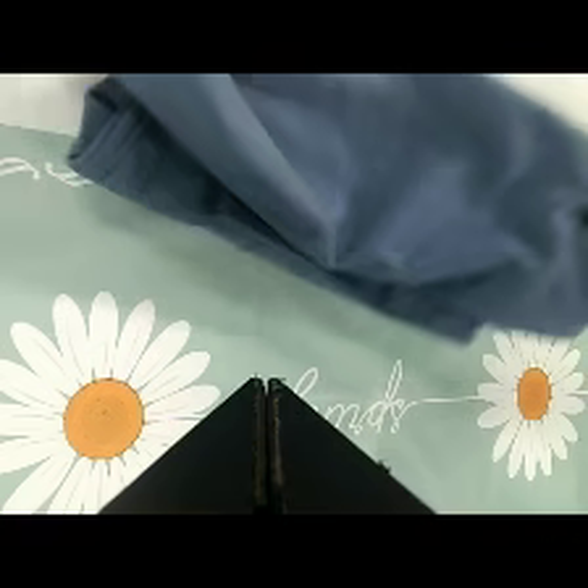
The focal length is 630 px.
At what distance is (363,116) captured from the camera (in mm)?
380

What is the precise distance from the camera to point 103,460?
0.299m

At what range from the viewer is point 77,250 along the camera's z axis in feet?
0.966

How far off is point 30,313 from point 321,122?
0.635ft

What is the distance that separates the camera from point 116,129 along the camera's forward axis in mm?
301

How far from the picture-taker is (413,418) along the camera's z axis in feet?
1.316

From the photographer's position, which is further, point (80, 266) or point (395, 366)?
point (395, 366)

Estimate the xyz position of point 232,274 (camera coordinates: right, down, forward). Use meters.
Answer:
(-0.022, -0.016, 0.336)

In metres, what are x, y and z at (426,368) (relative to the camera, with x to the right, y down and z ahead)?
(0.099, 0.042, 0.407)

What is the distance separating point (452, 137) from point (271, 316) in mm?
177

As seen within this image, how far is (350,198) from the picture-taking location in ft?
1.231

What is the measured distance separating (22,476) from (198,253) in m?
0.134

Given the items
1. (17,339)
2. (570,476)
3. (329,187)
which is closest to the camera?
(17,339)

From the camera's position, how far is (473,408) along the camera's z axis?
0.430m

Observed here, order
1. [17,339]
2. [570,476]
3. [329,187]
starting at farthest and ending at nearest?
[570,476], [329,187], [17,339]

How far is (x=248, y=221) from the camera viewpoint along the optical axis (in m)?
0.340

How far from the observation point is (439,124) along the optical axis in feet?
1.336

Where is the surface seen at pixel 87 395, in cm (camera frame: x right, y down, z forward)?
(-8.7, 4.3, 29.5)

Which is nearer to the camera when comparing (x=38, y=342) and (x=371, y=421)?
(x=38, y=342)

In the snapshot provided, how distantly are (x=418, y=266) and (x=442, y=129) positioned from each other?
0.304 feet

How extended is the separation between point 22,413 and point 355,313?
19.4cm

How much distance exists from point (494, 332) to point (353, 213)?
5.74 inches

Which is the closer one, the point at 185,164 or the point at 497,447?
the point at 185,164
